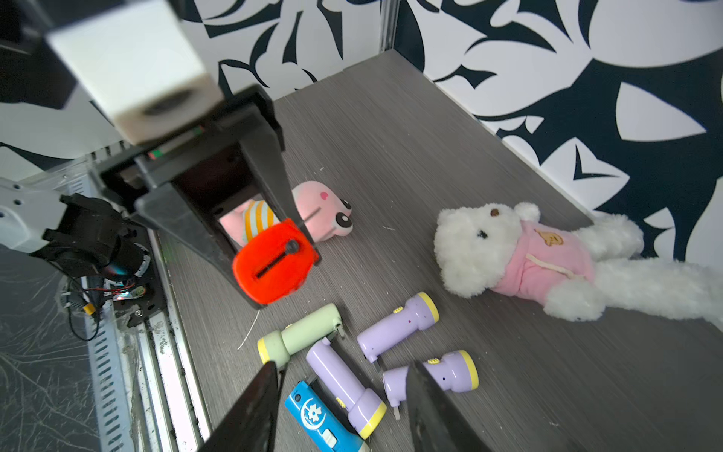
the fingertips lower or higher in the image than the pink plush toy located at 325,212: Lower
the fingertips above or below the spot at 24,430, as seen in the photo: Above
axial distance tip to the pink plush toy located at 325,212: 30.1cm
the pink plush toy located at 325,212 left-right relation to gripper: Left
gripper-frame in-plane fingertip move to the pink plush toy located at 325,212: Left: 3.9cm, then down: 6.8cm
